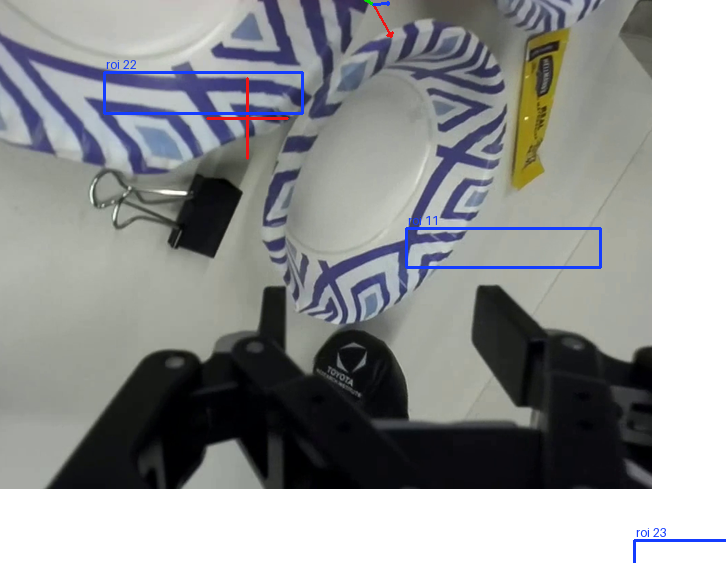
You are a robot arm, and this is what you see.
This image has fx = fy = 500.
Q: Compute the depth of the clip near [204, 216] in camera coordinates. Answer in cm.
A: 20.2 centimetres
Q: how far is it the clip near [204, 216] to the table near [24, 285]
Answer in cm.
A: 7.2 centimetres
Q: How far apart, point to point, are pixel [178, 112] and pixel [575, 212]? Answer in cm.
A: 42.1 centimetres
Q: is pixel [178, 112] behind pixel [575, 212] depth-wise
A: No
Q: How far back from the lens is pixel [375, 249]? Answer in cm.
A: 28.9 centimetres
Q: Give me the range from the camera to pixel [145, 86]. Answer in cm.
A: 16.2 centimetres
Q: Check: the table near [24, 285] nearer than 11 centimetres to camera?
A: No
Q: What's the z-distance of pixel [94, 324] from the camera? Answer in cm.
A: 20.7 centimetres
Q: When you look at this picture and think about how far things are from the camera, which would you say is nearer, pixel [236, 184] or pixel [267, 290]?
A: Pixel [267, 290]
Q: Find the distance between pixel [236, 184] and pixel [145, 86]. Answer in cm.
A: 6.6 centimetres
